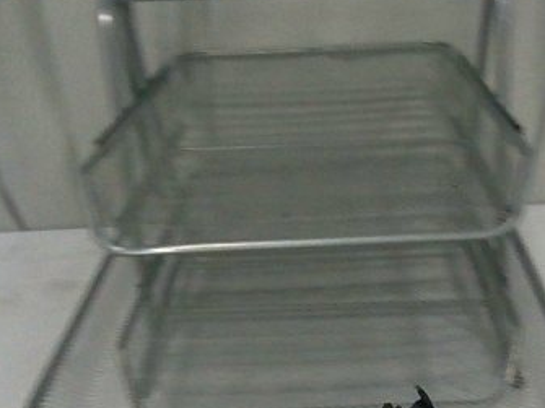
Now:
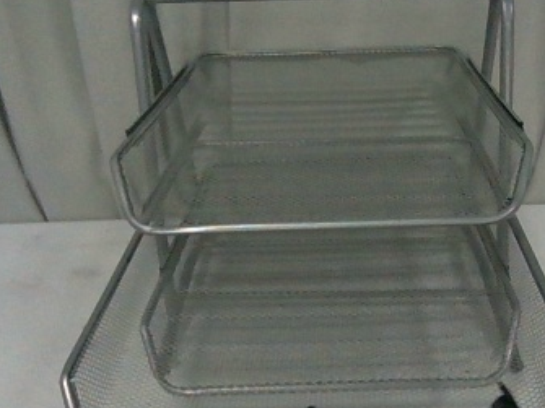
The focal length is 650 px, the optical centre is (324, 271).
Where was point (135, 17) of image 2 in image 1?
[105, 17]
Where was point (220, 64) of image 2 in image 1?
[201, 64]
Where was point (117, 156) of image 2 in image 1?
[86, 170]
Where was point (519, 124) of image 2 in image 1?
[517, 127]
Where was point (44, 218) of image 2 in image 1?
[21, 227]
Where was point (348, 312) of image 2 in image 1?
[340, 326]
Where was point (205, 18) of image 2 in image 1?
[184, 16]
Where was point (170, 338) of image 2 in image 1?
[148, 362]
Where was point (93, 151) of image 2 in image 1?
[70, 158]
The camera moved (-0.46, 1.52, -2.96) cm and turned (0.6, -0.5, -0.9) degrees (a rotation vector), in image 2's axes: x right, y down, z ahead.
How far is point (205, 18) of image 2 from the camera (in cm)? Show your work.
Match in image 1: (184, 16)
Lens distortion: small
With the camera's turn undone = (184, 16) rotated by (-0.6, 0.5, 0.9) degrees = (194, 22)
Parallax in x = 194 - 205 = -11 px
Pixels from centre = 194 - 324 = -130 px
Depth = (focal length × move right - pixels from centre × move ahead) / parallax = (650 × (-0.46) - (-130) × (-2.96)) / (-11) = (-299 - 384.8) / (-11) = -683.8 / (-11) = 62.2 cm
